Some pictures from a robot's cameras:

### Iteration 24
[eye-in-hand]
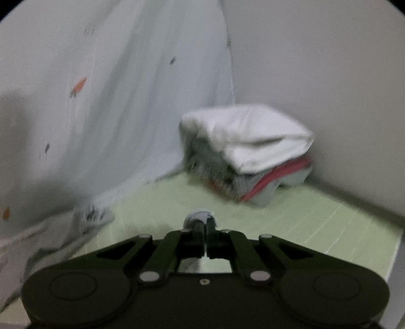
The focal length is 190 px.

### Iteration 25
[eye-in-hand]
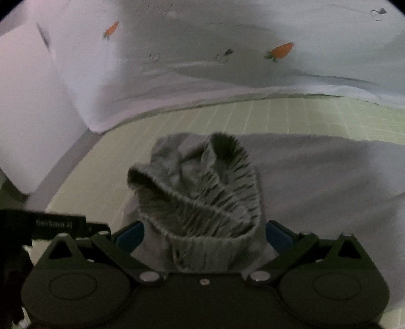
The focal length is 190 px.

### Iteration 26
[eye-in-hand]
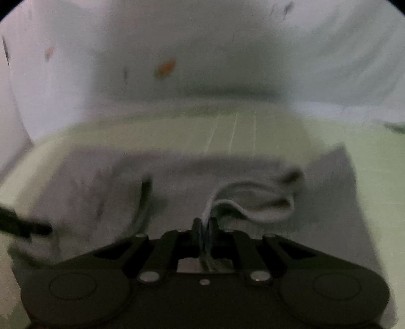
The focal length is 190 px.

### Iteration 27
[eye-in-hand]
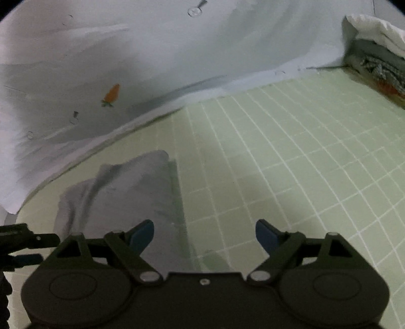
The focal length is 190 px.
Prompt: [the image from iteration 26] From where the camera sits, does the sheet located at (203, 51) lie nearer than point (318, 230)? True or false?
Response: false

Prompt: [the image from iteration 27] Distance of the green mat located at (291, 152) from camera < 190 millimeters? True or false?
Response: false

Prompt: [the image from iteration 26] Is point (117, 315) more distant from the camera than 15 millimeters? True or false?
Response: true

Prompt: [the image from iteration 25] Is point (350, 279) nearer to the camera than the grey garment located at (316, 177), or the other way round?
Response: Point (350, 279).

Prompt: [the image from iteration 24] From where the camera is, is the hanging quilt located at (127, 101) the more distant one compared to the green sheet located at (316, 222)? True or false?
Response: true

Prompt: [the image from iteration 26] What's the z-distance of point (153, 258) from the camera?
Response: About 66 millimeters from the camera.

